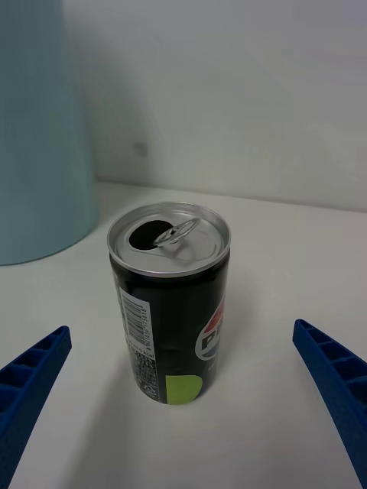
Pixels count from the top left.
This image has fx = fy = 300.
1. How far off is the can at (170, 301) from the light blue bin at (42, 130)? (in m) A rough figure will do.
0.19
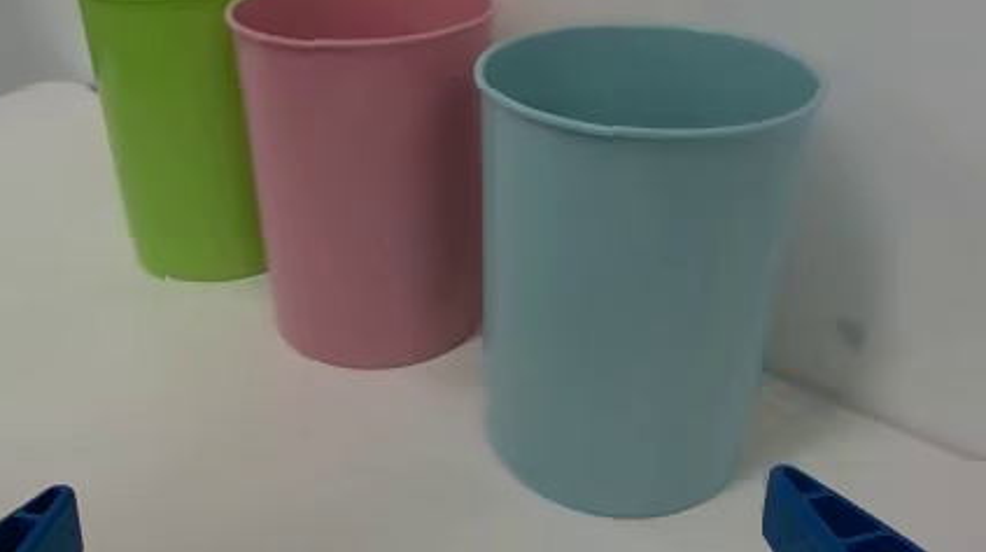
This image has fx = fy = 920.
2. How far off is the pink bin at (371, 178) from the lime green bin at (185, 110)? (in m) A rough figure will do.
0.17
